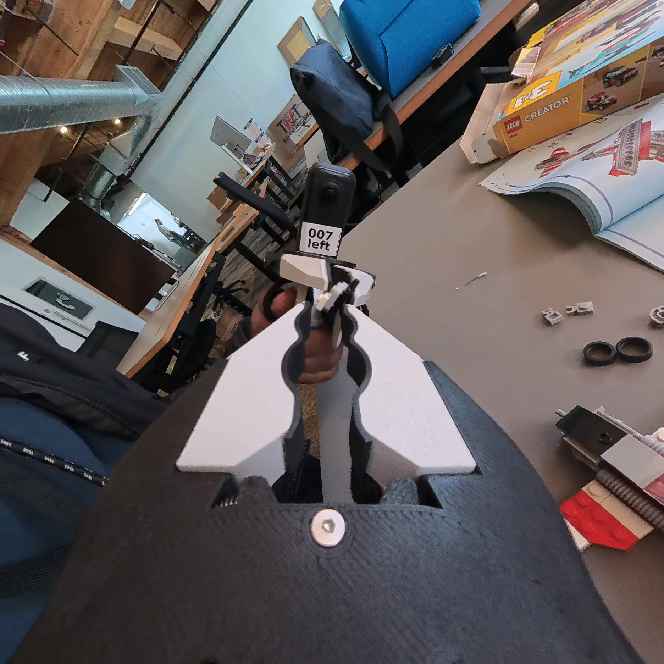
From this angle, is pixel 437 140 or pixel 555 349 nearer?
pixel 555 349

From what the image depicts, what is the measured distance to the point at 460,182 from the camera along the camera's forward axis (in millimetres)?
387

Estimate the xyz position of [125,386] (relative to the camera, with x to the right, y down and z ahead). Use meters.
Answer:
(-0.236, 0.062, 0.326)

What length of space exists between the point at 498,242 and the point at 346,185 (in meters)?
0.159

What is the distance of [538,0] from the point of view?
2.570 meters

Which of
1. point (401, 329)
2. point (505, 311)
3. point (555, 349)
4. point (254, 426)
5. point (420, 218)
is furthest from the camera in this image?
point (420, 218)

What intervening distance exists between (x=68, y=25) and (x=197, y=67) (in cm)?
224.2

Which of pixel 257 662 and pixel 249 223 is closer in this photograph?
pixel 257 662

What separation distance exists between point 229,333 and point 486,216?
2628mm

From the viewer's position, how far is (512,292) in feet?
0.795

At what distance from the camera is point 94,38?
10.469ft

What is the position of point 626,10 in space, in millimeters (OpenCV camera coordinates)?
(283, -310, 276)

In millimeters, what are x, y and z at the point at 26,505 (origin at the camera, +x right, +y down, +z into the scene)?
(-186, 106, 173)

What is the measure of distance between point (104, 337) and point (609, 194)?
2.625 metres

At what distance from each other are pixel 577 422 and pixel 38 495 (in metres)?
0.319

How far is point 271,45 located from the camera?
4.813m

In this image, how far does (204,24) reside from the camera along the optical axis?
463.4 cm

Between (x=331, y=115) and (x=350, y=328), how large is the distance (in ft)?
2.973

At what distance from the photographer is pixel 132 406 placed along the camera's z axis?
268mm

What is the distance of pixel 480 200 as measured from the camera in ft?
1.114

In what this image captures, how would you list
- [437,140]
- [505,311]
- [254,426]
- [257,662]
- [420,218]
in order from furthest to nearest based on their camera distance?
[437,140] > [420,218] > [505,311] > [254,426] > [257,662]

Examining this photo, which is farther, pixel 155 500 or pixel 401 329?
pixel 401 329

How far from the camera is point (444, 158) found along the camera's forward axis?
0.456 meters
